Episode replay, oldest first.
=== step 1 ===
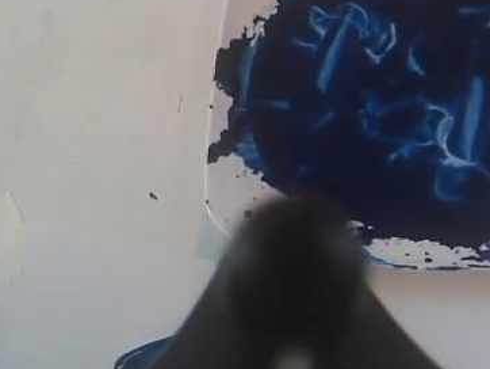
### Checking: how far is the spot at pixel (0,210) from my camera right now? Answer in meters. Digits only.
0.421

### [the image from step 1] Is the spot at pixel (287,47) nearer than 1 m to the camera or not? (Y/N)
Y

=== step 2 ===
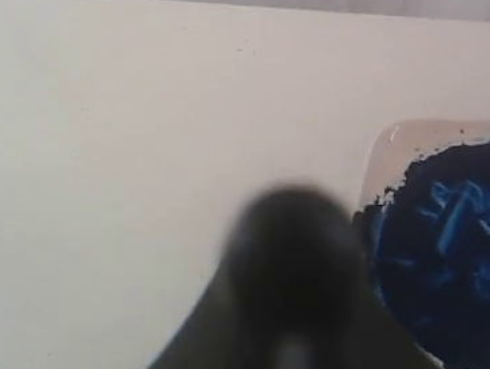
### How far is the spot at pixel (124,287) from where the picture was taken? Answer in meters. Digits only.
0.580

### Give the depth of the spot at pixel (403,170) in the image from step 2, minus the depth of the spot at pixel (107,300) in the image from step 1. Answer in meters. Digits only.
0.178

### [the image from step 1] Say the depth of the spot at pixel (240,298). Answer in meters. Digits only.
0.102

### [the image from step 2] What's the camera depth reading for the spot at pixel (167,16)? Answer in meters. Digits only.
0.847

